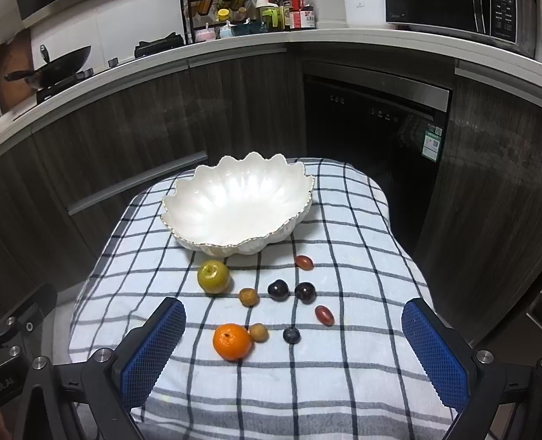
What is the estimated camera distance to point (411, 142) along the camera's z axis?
21.99 inches

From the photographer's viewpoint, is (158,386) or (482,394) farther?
(158,386)

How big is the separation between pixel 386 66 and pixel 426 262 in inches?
21.47

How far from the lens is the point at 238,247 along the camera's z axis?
0.37m

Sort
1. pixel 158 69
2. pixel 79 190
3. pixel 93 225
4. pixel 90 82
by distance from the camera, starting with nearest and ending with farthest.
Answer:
1. pixel 90 82
2. pixel 158 69
3. pixel 79 190
4. pixel 93 225

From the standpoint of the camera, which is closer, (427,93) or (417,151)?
(427,93)

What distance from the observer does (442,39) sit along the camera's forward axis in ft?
1.06

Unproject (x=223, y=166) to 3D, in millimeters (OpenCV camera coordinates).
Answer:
(-106, -119, 571)

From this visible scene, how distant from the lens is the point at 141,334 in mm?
81

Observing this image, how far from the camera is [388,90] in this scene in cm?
55.4

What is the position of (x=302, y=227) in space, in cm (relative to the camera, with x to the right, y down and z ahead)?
(5.5, 1.3, 46.6)

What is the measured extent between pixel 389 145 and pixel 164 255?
1.979ft

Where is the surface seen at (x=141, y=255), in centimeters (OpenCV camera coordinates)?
(-24.5, 6.7, 45.3)

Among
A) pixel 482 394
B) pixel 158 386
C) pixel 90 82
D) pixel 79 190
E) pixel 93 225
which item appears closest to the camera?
pixel 482 394

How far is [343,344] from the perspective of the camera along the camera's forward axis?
0.28 m

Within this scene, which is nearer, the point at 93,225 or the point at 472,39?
the point at 472,39

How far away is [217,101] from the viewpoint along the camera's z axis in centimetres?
83.6

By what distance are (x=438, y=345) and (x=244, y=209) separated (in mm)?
472

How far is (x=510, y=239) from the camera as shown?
0.37m

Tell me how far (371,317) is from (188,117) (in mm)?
813

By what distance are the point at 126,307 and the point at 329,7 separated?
46.61 inches

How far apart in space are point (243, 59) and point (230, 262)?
0.71 m

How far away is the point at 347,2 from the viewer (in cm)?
74.6
